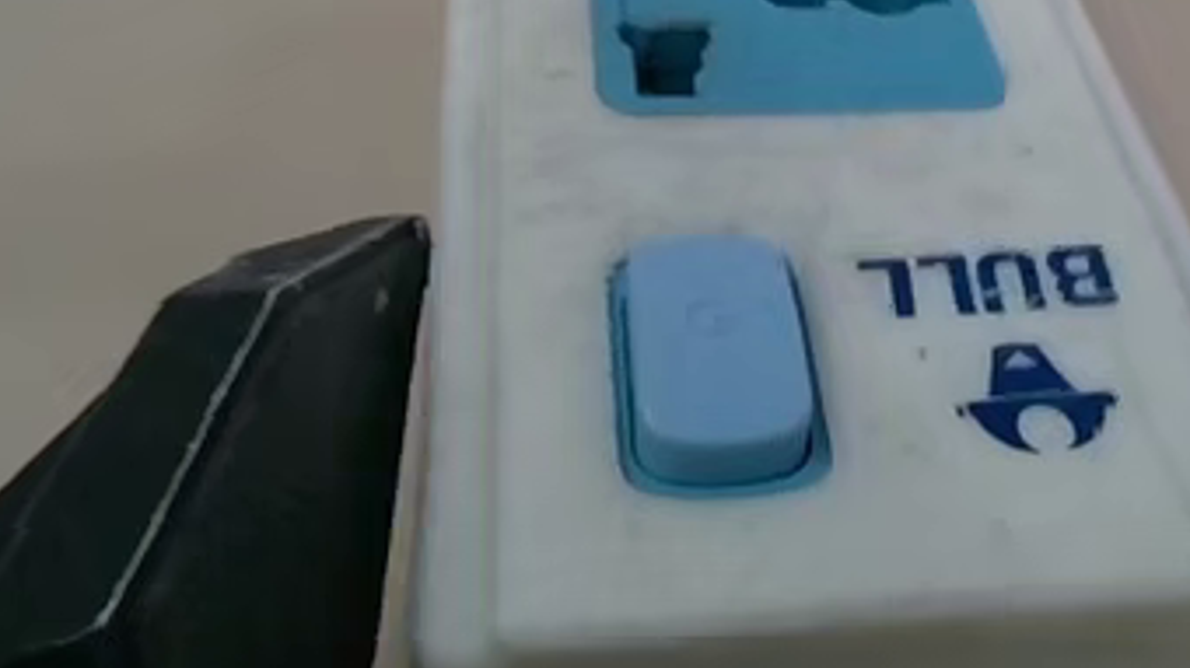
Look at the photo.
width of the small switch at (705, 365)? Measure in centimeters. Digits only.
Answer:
1.3
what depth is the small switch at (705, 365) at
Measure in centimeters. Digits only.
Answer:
8.8
